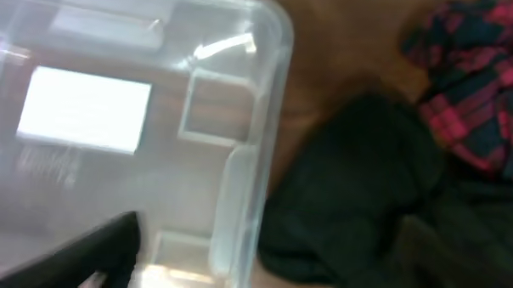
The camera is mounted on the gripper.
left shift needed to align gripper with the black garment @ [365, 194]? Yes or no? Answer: No.
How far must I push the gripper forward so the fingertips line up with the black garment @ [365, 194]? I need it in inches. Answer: 5.3
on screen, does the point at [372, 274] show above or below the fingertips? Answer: Below.
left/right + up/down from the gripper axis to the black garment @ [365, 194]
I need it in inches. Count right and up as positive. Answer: (3.4, -3.3)
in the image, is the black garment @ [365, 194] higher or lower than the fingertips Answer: Higher.
